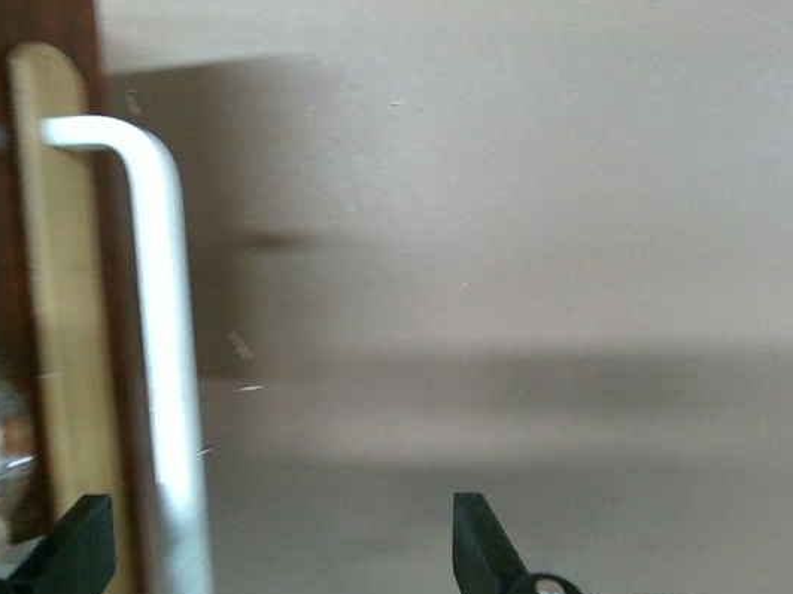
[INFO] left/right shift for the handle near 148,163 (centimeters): left 3.6
